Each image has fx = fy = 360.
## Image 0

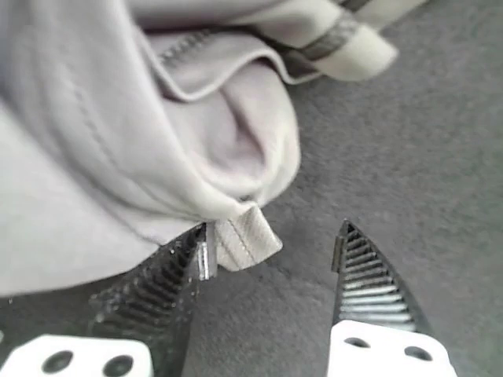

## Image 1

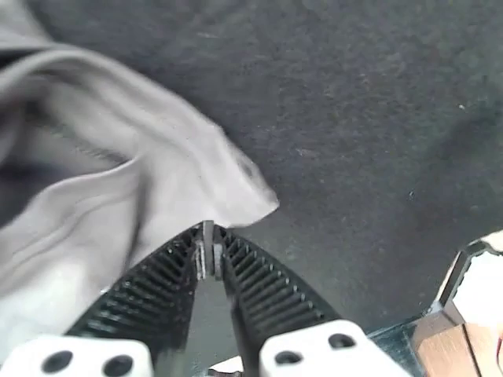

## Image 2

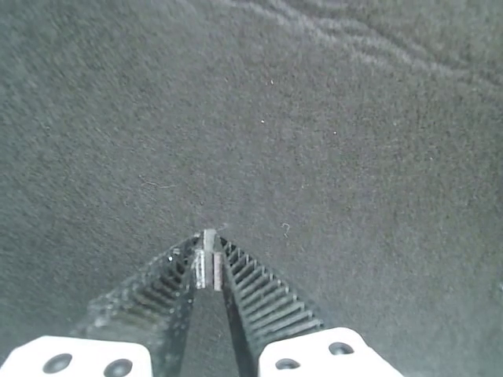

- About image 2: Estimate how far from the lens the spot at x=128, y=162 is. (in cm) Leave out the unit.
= 18.9
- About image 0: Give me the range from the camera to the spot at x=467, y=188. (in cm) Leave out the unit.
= 12.2
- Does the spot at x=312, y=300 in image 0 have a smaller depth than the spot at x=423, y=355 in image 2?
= yes
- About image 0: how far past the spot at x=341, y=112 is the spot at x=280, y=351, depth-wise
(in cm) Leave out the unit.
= 2.3
